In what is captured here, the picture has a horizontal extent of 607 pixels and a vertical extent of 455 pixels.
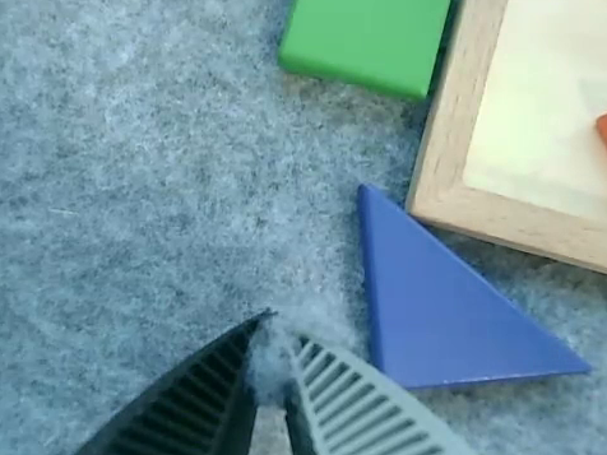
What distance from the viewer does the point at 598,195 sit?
13.7 cm

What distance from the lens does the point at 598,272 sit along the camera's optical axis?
13.6 cm

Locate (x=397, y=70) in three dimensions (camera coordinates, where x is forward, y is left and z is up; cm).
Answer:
(13.1, -2.1, 3.5)

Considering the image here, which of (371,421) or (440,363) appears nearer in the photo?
(371,421)

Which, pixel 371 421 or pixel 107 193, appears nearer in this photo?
pixel 371 421

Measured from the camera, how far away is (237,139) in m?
0.14

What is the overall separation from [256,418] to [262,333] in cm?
2.2

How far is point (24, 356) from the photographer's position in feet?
0.43

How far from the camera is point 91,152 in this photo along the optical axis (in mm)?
137

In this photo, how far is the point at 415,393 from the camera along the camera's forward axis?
132mm

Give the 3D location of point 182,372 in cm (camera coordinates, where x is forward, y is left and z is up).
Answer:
(10.5, 2.2, -2.7)

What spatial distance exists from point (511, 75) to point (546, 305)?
0.06 m

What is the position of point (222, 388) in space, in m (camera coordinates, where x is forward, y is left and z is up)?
(0.104, 0.015, -0.029)

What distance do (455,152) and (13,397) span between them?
115mm

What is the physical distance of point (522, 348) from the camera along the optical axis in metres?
0.12

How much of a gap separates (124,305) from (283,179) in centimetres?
4.7

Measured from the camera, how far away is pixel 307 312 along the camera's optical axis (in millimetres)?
134

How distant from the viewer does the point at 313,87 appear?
0.456ft

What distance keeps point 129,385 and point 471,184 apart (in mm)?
92

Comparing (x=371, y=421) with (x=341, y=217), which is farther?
(x=341, y=217)

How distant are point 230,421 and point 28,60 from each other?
0.323ft
